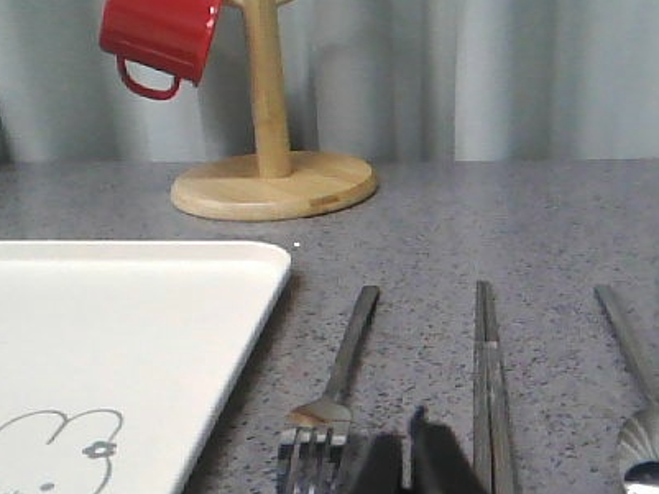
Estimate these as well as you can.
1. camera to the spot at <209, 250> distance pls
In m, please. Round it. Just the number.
0.47
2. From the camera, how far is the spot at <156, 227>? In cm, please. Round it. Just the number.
54
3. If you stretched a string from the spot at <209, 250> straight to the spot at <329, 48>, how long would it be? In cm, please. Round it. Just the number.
25
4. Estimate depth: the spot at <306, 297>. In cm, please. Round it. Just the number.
42
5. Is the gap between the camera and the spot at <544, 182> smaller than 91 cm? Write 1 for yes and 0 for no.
1
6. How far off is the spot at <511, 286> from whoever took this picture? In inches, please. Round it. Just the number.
17
